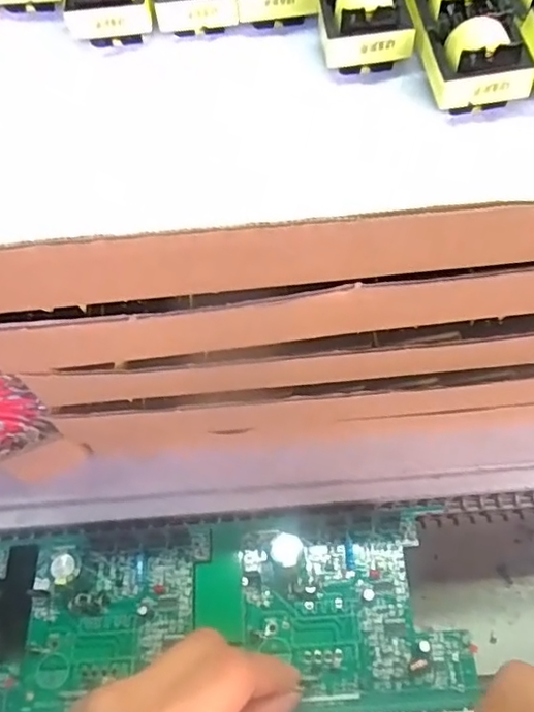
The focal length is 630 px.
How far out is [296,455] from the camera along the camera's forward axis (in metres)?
0.334

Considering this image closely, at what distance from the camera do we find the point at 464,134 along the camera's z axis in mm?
241

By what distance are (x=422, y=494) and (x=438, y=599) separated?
4.26 inches

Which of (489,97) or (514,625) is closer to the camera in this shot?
(489,97)

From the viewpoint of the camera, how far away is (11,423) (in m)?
0.332

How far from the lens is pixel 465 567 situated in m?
0.410

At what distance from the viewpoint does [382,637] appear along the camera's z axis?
0.305 m

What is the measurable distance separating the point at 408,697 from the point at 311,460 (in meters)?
0.123

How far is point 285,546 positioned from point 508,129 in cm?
21.0

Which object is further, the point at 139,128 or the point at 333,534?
the point at 333,534

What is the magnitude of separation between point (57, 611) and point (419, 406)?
0.216m

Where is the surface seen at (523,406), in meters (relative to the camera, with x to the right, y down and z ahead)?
(0.128, 0.025, 0.310)

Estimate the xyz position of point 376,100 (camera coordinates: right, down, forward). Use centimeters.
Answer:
(4.4, -10.3, 25.6)

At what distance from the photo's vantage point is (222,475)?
0.334 m

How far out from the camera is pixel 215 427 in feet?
1.038

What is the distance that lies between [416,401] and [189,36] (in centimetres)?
19.9

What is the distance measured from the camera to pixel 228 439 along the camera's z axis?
12.76 inches

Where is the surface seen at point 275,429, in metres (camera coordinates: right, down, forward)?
(0.004, 0.039, 0.326)

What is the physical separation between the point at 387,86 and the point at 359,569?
0.230m

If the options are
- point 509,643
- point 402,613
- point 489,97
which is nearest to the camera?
point 489,97

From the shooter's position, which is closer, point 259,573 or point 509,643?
point 259,573

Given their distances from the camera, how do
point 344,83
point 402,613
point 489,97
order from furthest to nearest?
point 402,613 > point 344,83 > point 489,97

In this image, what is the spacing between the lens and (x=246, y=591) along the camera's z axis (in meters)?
0.322
